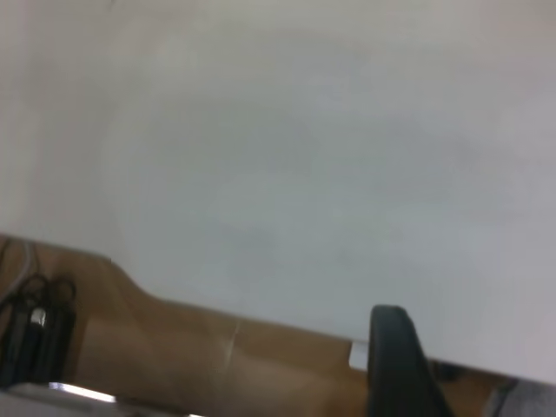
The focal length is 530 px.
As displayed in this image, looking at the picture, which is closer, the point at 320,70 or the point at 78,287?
the point at 320,70

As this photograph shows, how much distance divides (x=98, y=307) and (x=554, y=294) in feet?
3.573

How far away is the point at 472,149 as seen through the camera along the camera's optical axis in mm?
447

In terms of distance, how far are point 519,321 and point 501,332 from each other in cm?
1.6

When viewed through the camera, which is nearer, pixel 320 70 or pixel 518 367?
pixel 518 367

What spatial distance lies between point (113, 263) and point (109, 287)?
90.7 centimetres

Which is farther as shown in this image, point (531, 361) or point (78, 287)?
point (78, 287)

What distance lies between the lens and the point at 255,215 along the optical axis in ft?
1.431

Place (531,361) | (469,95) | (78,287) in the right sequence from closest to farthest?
(531,361) < (469,95) < (78,287)

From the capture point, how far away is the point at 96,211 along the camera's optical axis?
441 mm

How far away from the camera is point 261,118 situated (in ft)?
1.518

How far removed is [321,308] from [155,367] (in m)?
0.927

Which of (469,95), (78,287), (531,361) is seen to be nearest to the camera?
(531,361)

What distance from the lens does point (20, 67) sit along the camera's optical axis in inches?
19.14

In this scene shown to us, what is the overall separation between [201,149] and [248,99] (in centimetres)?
6.3

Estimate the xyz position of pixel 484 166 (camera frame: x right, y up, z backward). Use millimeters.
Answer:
(175, 39, -442)

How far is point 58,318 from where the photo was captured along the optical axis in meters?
1.254

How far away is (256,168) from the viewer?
1.473 ft

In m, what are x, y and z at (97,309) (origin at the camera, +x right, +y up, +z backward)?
(-0.421, -0.233, -1.277)

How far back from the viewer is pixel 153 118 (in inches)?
18.35

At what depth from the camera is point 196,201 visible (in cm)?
44.1

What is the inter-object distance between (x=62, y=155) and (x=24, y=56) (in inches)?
4.32

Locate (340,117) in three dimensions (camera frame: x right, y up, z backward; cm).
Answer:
(5.9, 8.3, -46.0)
